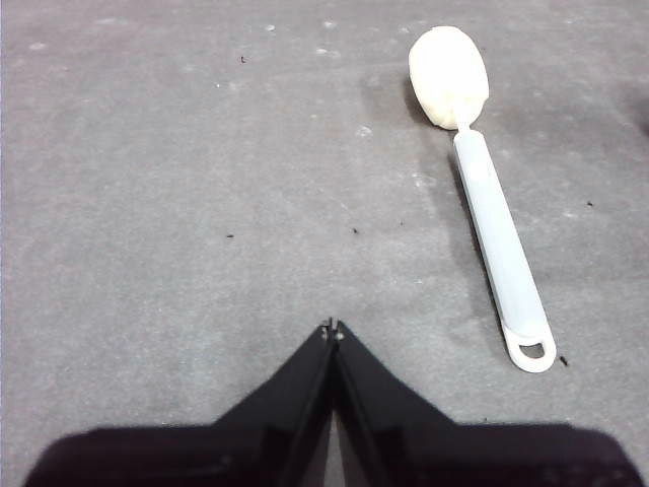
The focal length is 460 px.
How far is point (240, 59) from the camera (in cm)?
44.8
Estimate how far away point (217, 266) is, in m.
0.251
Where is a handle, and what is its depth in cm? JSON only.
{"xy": [523, 322], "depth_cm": 21.1}
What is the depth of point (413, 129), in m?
0.353
